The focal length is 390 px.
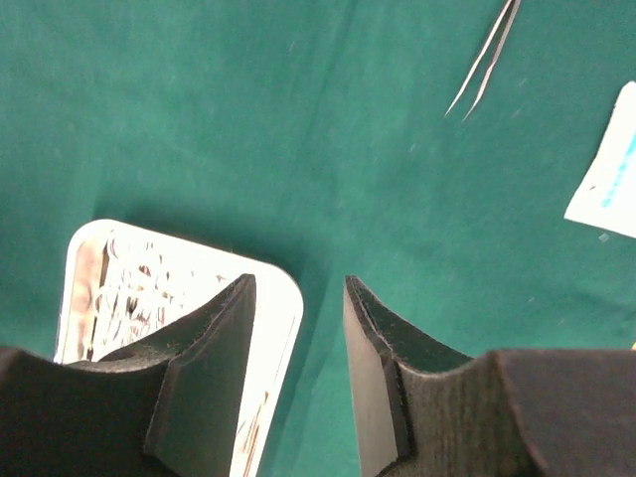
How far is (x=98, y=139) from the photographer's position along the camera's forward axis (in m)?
0.273

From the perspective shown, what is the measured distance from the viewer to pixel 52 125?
27.2 cm

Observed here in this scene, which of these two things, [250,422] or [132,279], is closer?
[132,279]

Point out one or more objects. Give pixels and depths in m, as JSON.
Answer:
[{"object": "small white packet", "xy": [608, 179], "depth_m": 0.266}]

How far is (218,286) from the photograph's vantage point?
0.965 ft

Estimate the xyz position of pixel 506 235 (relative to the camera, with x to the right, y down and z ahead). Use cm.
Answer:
(13.8, -0.1, 27.8)

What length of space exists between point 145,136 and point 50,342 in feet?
0.611

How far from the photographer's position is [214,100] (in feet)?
0.870

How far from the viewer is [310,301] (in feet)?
0.966

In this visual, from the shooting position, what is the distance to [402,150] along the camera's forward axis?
26.8 cm

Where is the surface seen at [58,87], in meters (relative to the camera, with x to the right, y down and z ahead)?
(-0.179, -0.103, 0.266)

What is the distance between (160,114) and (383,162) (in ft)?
0.522

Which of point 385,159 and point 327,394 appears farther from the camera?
point 327,394

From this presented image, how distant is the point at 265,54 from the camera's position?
258 mm

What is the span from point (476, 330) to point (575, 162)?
0.139 meters

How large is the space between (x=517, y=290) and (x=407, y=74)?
17.6 centimetres

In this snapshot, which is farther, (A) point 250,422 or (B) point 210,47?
(A) point 250,422

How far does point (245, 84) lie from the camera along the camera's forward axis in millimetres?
262
